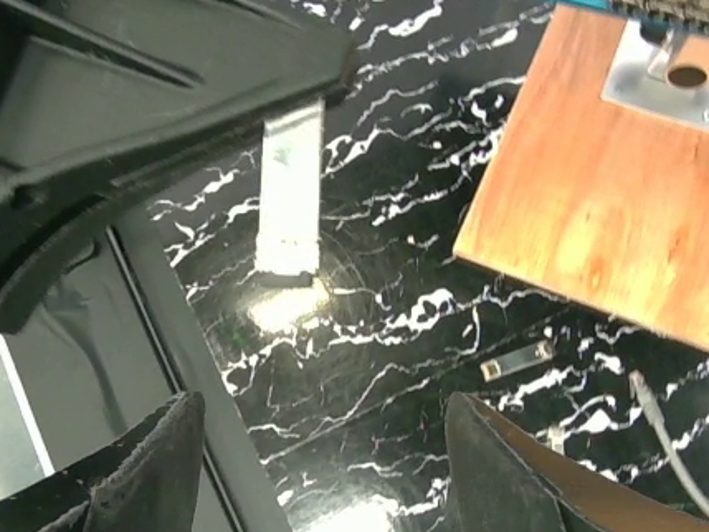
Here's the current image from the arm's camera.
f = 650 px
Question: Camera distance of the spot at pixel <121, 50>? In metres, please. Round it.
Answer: About 0.15 metres.

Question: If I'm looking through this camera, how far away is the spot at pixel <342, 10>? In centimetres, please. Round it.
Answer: About 63 centimetres.

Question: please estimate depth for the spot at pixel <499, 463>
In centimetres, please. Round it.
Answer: About 10 centimetres.

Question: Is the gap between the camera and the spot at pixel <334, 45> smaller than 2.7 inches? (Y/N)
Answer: N.

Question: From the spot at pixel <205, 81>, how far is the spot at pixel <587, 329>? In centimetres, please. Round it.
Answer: About 45 centimetres.

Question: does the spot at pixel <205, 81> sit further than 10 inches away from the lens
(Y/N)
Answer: N.

